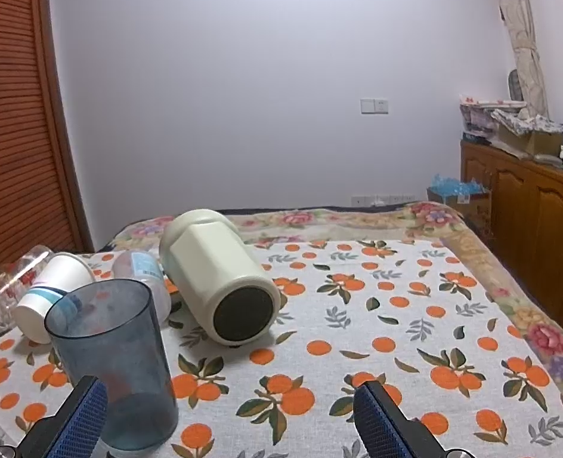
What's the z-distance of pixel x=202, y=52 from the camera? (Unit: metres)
Roughly 2.03 metres.

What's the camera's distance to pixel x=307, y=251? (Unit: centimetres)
Estimated at 49 centimetres.

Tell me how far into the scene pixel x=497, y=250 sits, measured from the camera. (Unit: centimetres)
Close to 176 centimetres.

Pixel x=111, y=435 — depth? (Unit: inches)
It's about 7 inches away.

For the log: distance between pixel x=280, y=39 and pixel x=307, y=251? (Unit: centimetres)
About 192 centimetres.

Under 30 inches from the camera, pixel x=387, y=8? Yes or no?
No

